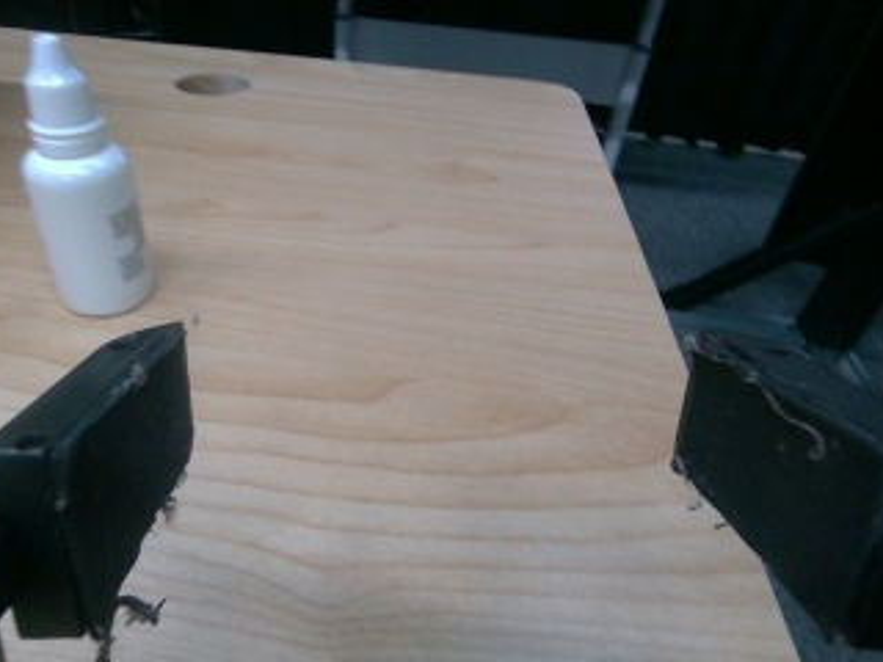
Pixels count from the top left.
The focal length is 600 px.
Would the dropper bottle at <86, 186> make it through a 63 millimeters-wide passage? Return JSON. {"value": true}
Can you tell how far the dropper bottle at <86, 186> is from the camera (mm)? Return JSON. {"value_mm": 175}
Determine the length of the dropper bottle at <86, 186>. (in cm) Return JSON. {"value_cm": 8.4}
